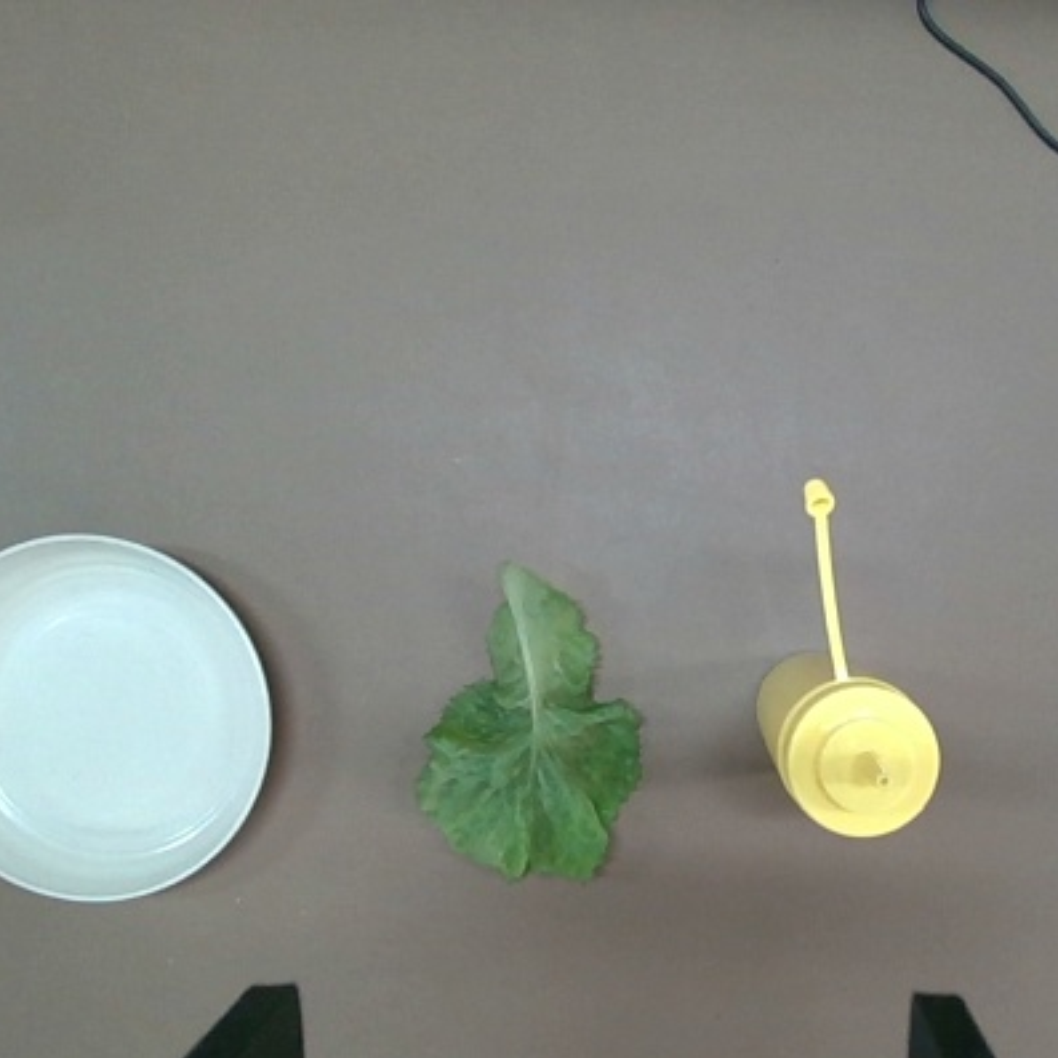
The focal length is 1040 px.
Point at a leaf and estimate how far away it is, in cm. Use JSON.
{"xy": [531, 771], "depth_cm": 55.9}
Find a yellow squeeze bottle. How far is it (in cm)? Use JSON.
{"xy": [846, 734], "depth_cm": 40.3}
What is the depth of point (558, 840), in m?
0.565
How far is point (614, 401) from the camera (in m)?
0.561
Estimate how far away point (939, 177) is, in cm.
55.2
